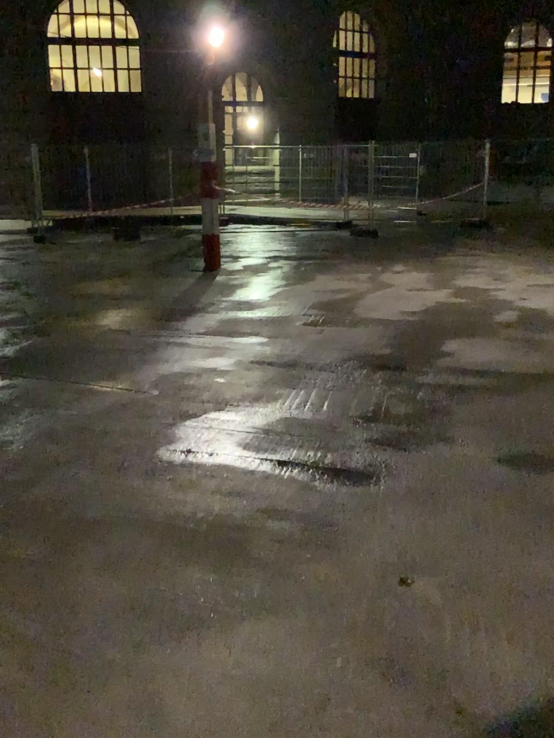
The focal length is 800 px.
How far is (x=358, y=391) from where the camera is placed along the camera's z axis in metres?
4.95

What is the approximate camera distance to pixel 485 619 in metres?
2.42

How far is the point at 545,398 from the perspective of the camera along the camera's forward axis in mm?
4739

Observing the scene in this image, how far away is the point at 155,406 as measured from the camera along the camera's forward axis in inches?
183

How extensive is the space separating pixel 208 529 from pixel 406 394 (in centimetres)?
215

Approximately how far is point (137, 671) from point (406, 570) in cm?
99

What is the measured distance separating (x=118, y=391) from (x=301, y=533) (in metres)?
2.24

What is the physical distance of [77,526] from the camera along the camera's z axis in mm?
3056

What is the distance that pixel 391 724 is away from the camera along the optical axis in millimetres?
1966

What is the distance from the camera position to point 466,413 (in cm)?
451

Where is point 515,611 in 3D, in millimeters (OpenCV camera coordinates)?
(728, 742, 2457)

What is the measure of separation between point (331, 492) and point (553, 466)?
1075 millimetres

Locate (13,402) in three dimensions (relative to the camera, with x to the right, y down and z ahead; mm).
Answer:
(-1540, 195, 4673)

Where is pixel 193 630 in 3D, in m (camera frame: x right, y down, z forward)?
(-0.25, 0.77, 2.37)

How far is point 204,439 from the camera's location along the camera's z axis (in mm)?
4074

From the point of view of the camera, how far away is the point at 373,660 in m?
2.22
